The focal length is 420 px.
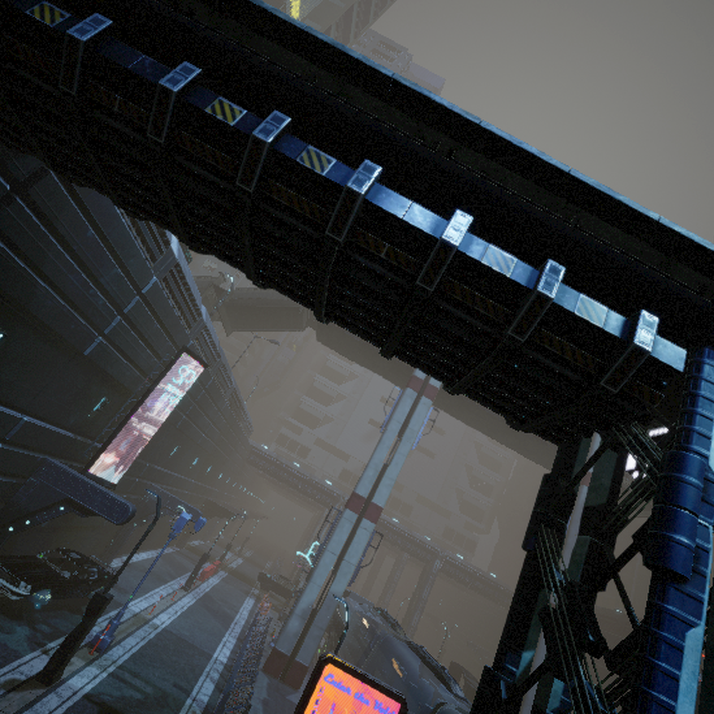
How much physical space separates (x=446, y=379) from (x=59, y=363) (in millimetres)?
12862

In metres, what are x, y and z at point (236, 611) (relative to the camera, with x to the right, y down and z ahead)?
(-8.61, 18.30, 30.89)

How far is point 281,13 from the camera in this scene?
5.19 metres

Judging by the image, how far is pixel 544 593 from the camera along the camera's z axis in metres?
6.24

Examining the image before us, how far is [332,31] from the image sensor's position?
52.4 metres

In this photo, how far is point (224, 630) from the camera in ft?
84.7

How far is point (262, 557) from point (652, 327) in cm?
7424

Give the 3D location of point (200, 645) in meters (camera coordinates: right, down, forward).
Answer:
(-7.79, 14.49, 21.73)

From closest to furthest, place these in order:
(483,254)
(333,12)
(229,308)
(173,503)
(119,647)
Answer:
1. (483,254)
2. (119,647)
3. (173,503)
4. (229,308)
5. (333,12)

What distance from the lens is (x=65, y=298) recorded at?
12.4m

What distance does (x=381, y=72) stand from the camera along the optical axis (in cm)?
509

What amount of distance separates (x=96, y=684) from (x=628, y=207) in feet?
64.1

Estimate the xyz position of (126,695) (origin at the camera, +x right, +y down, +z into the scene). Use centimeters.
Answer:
(-762, 1124, 1455)

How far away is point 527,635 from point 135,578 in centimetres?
2746

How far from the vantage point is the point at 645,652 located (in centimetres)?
387

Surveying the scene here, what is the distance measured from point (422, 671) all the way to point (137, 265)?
4985 centimetres

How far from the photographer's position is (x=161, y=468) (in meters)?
27.1

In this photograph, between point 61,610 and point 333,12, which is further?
point 333,12

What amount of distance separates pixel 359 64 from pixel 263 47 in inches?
59.8

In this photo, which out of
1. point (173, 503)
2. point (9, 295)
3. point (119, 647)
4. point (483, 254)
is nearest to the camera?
point (483, 254)

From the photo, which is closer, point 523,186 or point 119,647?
point 523,186

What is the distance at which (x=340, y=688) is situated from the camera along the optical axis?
68.5ft

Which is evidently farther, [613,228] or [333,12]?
[333,12]
